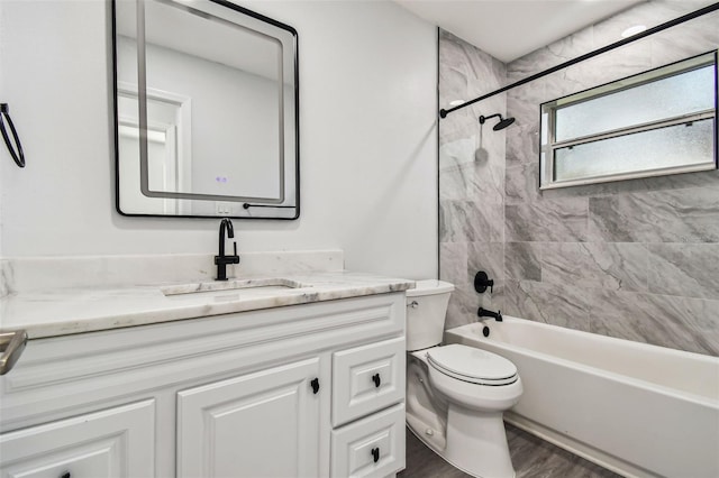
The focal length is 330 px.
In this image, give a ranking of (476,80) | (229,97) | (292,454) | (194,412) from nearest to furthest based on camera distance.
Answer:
(194,412) → (292,454) → (229,97) → (476,80)

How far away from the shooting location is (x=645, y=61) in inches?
77.4

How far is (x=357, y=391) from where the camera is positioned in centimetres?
114

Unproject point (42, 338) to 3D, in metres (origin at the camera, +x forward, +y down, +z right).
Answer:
(0.66, 0.20, -0.64)

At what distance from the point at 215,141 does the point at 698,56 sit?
254cm

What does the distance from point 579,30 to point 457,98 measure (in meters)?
0.92

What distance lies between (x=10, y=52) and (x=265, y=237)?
3.33 ft

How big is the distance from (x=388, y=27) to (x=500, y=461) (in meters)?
2.35

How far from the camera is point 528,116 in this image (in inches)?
97.7

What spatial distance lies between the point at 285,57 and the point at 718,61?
2.23 metres

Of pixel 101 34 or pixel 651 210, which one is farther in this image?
pixel 651 210

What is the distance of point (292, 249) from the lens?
1597mm

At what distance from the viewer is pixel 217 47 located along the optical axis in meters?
1.41

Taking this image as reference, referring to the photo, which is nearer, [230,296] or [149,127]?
[230,296]

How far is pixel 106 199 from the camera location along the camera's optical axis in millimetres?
1195

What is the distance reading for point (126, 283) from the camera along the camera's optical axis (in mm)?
1195

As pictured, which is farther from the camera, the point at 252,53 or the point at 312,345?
the point at 252,53

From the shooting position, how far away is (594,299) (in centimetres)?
215

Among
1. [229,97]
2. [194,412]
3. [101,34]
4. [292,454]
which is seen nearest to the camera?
[194,412]

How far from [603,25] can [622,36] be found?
16 cm

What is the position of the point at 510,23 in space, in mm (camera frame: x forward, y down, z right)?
(2131, -1403, 981)

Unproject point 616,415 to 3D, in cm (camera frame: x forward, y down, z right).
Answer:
(152, 82, 119)

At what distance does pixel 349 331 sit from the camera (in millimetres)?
1119
